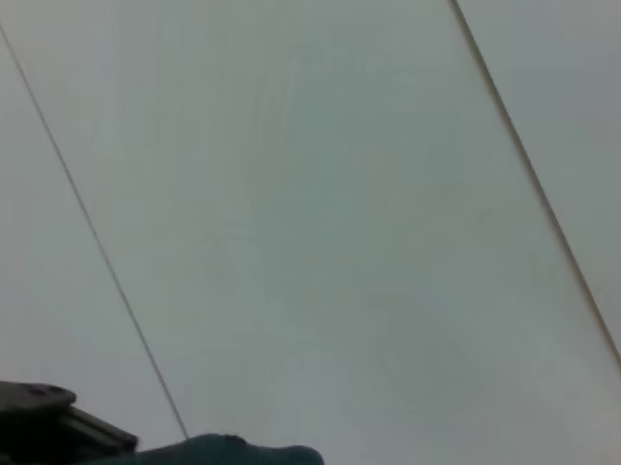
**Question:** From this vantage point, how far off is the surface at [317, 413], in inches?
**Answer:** Its depth is about 27.2 inches.

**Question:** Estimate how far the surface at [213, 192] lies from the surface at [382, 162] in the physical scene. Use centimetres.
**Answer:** My estimate is 15.1 centimetres.

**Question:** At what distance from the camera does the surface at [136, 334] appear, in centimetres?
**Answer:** It's roughly 80.0 centimetres from the lens.

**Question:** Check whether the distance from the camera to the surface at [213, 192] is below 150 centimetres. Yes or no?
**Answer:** Yes

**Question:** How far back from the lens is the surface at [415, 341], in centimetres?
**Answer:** I'd estimate 62.0 centimetres.

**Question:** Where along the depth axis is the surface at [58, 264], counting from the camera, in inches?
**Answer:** About 33.2 inches.

